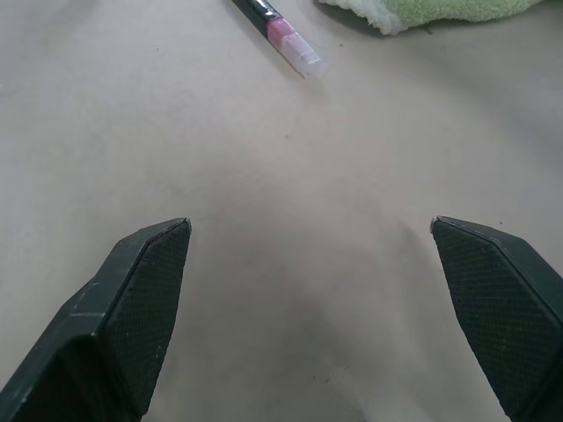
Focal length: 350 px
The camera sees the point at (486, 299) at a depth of 7.5 cm.
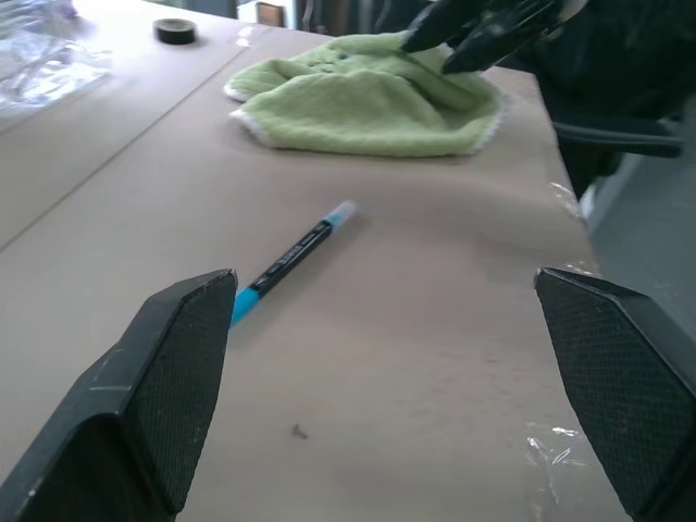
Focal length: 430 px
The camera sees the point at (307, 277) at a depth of 25.8 cm.
